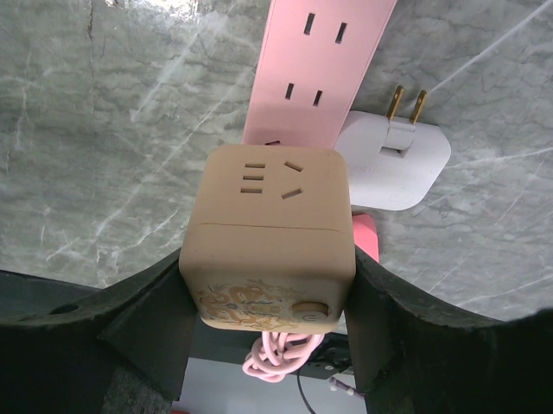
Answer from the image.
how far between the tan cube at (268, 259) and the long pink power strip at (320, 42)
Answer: 86mm
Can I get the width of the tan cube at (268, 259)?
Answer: 54mm
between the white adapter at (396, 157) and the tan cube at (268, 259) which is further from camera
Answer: the white adapter
